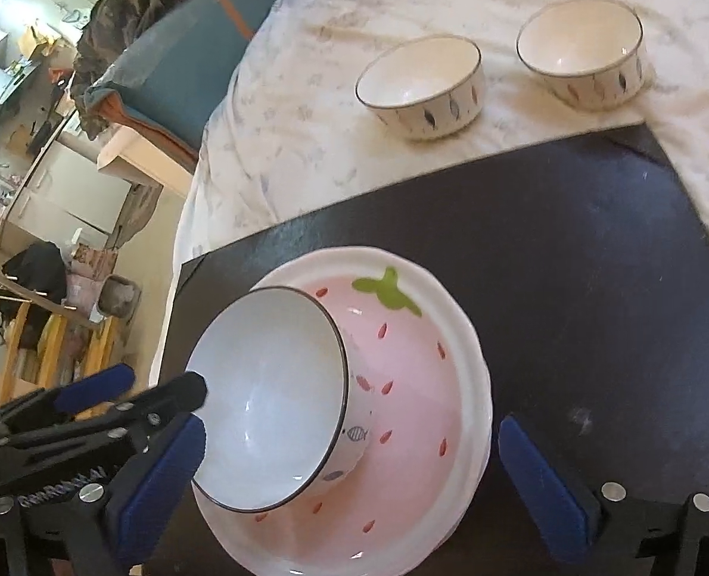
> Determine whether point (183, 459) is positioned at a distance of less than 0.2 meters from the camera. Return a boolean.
True
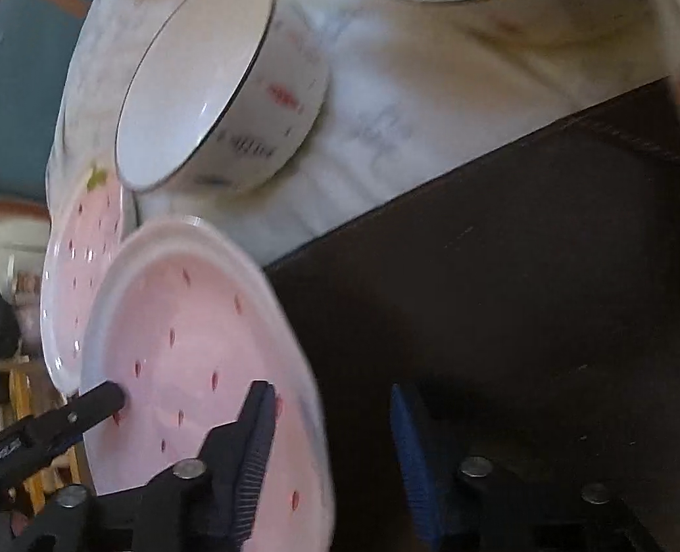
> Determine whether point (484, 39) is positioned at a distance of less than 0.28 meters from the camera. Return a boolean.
True
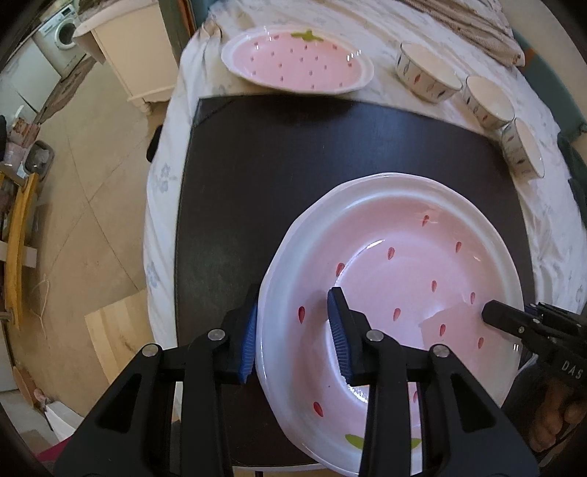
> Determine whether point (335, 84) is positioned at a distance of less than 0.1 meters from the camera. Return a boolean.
False
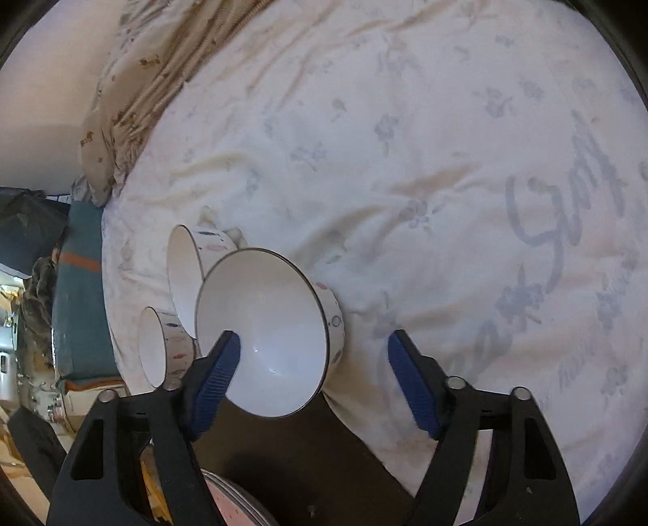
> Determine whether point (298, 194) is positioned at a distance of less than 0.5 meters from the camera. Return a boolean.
True
